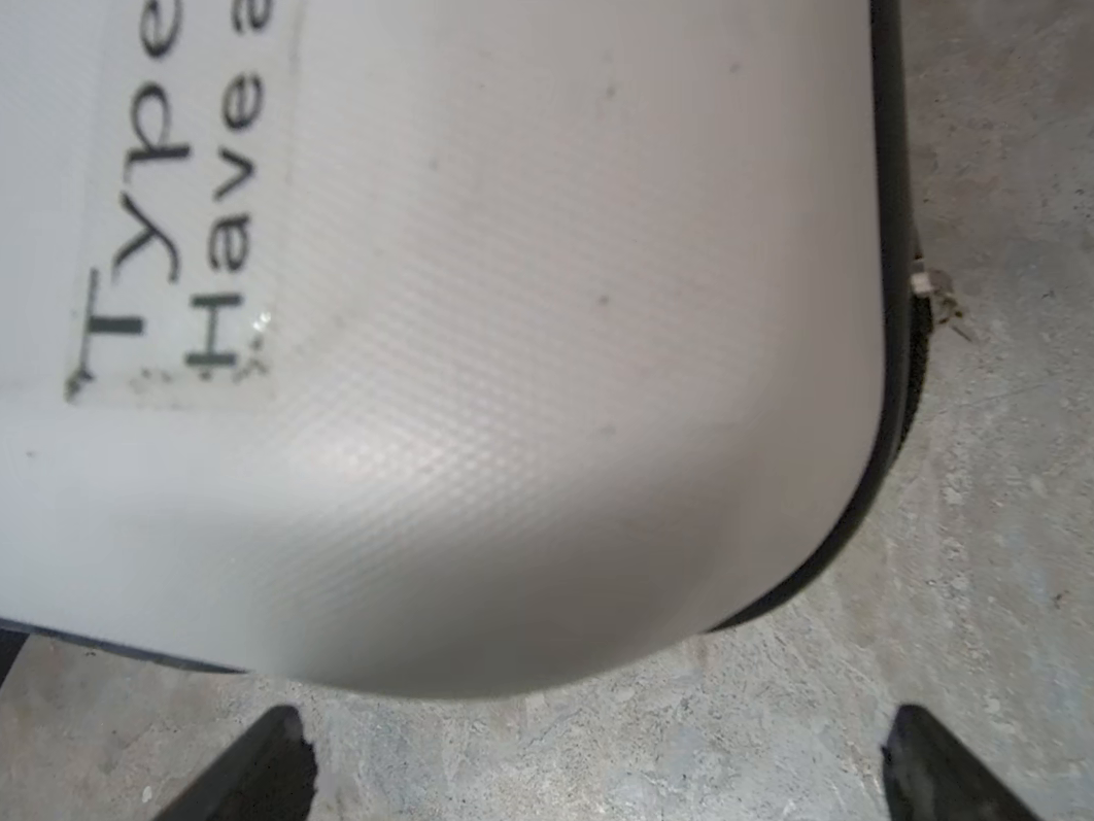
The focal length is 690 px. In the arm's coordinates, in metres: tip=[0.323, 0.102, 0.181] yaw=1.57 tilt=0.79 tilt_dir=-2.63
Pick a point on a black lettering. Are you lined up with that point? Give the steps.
Black lettering: at (184, 113)
Spot straight below the gripper: (786, 593)
Error right in the image ≈ -0.029 m
Error up in the image ≈ 0.074 m
Image right, in the arm's axes = (cos(yaw), sin(yaw)) = (cos(1.57), sin(1.57)) = (0.001, 1.000)
Image up, in the arm's axes = (-sin(yaw), cos(yaw)) = (-1.000, 0.001)
Move = error right × image right + error up × image up = -0.029 × (0.001, 1.000) + 0.074 × (-1.000, 0.001) = (-0.074, -0.029) m
Target = tip + move = (0.323, 0.102) + (-0.074, -0.029) = (0.249, 0.073) m
Length of the move = √((-0.074)² + (-0.029)²) = 0.079 m
Lined up (within 0.02 m)? 0.079 ≥ 0.02, so no
